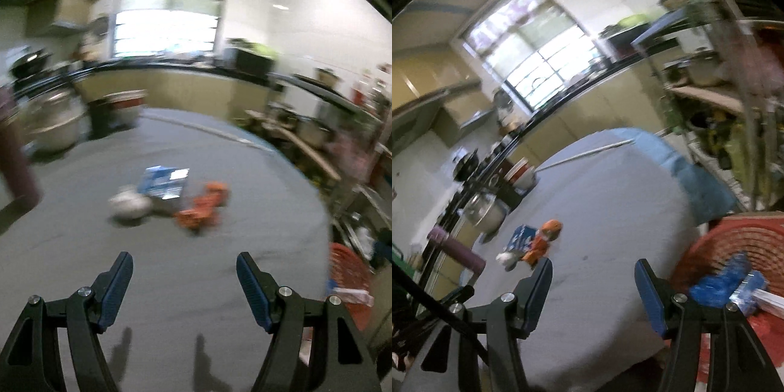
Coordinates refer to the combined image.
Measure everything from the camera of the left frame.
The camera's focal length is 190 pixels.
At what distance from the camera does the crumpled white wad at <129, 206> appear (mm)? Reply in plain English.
247 mm, roughly.
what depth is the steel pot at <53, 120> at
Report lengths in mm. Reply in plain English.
About 320 mm from the camera.
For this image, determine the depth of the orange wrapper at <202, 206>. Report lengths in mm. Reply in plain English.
Approximately 283 mm.
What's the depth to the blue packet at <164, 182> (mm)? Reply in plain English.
Depth: 285 mm.
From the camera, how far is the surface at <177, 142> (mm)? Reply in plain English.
I'd say 478 mm.
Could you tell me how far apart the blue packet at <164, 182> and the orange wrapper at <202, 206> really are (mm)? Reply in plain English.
Roughly 71 mm in a straight line.
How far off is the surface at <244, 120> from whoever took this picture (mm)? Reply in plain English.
The camera is 1589 mm from the surface at <244, 120>.
